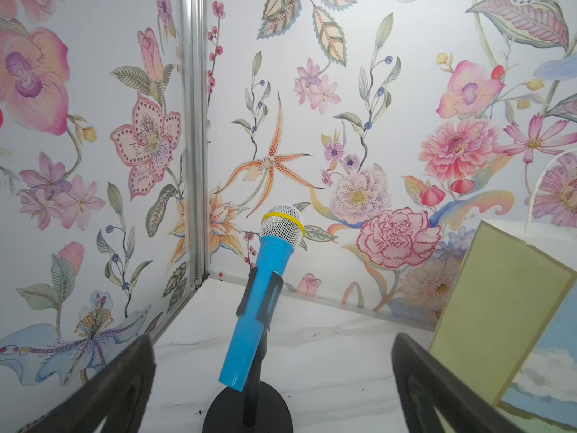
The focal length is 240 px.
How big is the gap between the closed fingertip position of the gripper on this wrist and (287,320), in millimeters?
426

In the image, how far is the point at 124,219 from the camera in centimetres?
37.1

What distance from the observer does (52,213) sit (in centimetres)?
26.6

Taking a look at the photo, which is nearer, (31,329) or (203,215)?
(31,329)

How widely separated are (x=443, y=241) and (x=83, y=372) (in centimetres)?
66.5

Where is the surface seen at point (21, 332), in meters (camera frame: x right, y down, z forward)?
(-0.298, 0.121, 0.255)

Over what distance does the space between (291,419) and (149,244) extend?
0.351 m

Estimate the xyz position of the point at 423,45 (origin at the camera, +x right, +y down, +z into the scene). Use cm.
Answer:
(22.8, -27.1, 42.0)

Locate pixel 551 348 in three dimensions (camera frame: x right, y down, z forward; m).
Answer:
(0.260, 0.121, 0.261)

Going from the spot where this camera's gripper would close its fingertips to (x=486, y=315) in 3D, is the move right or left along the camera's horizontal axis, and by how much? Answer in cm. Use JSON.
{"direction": "right", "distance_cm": 23.4}

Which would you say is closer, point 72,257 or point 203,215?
point 72,257

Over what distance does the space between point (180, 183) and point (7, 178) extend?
0.951 feet

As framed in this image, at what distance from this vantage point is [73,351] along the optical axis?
1.054 ft

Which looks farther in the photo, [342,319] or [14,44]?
[342,319]

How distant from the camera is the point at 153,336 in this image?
479 mm

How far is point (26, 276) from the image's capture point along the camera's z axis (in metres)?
0.252

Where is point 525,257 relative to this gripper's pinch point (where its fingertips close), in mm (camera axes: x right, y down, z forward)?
(244, -11, 166)

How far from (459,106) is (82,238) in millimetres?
625

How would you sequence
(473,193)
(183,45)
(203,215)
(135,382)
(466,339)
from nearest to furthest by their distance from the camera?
1. (135,382)
2. (466,339)
3. (183,45)
4. (473,193)
5. (203,215)

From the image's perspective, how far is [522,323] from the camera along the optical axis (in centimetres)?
25.9

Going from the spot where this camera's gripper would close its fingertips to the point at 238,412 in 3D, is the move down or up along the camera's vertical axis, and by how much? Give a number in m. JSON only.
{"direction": "down", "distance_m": 0.190}

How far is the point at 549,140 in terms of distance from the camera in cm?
44.0

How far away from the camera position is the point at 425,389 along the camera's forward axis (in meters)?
0.081

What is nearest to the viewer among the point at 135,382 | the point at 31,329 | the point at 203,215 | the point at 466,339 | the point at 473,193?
the point at 135,382

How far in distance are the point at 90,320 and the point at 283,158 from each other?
1.372ft

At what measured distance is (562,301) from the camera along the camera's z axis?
0.227 m

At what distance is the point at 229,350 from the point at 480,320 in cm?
29.3
